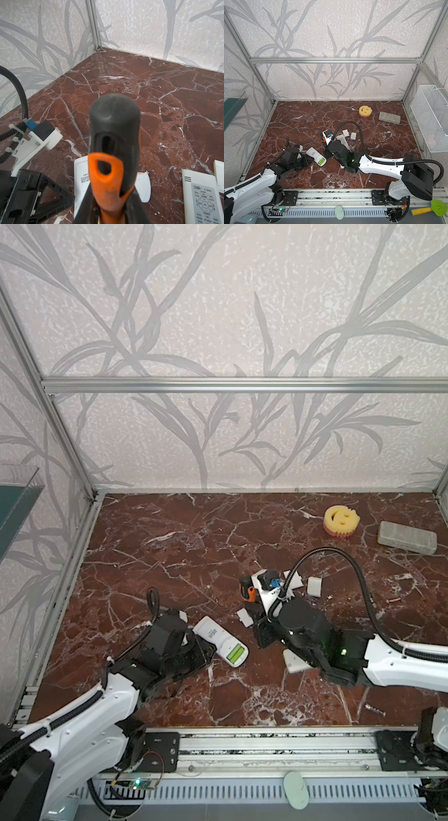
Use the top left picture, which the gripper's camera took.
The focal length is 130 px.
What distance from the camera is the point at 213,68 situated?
0.48 meters

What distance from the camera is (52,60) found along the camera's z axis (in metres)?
0.58

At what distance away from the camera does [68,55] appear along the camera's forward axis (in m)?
0.64

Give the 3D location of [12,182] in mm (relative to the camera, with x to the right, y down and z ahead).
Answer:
(-138, 92, 172)

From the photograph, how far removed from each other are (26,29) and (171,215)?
2.206 feet

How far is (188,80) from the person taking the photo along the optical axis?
1.415 feet

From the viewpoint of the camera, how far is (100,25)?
66.6cm

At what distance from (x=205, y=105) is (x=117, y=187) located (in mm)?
393

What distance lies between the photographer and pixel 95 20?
2.136 ft

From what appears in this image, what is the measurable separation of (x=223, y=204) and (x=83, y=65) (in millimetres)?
608

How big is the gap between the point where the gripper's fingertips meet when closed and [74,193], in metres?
0.20

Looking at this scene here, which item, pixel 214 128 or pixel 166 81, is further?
pixel 166 81

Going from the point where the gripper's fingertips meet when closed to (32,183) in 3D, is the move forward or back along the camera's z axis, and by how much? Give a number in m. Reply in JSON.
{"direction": "forward", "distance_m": 0.080}

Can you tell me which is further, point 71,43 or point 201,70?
point 71,43

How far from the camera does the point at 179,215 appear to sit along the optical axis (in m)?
0.22

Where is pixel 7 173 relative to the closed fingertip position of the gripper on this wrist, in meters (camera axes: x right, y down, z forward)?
(-0.147, 0.032, 0.084)

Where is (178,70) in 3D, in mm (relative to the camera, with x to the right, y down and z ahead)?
(244, -143, 473)

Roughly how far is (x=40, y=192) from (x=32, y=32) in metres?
0.55

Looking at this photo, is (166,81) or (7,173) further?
(166,81)

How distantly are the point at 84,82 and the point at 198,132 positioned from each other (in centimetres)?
40.2

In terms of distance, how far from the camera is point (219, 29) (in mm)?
410

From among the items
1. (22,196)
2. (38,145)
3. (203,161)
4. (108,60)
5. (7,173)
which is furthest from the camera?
(108,60)

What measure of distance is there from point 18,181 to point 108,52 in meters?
0.62

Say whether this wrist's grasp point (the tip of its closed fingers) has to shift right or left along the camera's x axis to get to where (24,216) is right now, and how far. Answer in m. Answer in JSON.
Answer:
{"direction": "left", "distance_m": 0.109}

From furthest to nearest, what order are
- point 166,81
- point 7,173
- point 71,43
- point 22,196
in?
1. point 71,43
2. point 166,81
3. point 7,173
4. point 22,196

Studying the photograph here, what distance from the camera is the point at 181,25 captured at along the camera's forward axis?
46.2 cm

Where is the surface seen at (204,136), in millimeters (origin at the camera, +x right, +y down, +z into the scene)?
(216, 55, 299)
